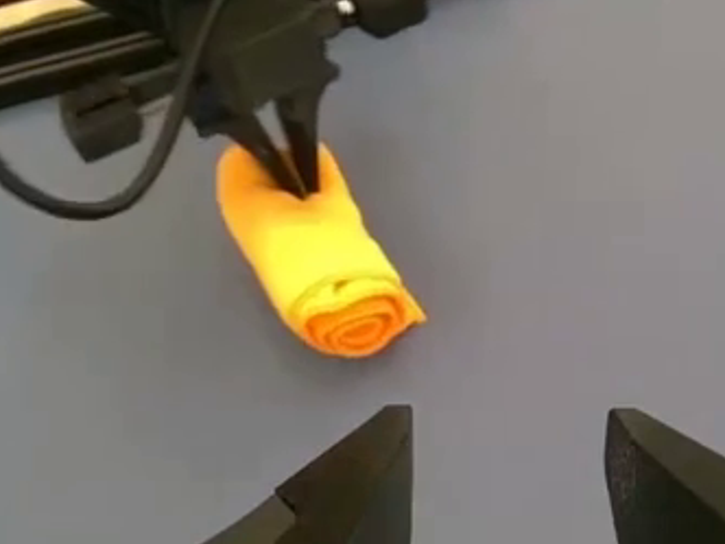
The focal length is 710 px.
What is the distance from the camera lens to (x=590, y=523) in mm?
287

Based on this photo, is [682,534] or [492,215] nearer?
[682,534]

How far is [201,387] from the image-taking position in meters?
0.371

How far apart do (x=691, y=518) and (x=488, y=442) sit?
0.258 meters

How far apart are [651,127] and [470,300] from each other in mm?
187

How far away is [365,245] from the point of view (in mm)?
362

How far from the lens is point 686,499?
7.2 centimetres

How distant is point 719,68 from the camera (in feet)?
1.604

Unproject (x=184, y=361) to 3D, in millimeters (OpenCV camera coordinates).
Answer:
(-93, 48, 384)

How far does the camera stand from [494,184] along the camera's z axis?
44.2cm

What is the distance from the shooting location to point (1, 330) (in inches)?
16.54

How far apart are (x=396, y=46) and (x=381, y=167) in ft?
0.482

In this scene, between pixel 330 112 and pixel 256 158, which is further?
pixel 330 112

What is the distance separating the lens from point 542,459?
0.311 metres

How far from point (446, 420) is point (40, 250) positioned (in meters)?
0.284

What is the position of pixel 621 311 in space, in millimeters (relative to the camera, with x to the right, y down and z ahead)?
(136, 21, 360)

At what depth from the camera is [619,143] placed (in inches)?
17.76

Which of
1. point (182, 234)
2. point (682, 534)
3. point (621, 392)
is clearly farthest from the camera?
point (182, 234)

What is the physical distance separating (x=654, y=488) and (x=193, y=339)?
33.8 cm

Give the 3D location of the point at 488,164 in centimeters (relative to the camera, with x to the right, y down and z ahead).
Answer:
(8.2, -6.8, 45.5)

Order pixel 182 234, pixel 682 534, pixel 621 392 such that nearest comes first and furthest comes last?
pixel 682 534 < pixel 621 392 < pixel 182 234

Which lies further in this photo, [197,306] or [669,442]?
[197,306]

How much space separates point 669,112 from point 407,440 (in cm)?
44.0
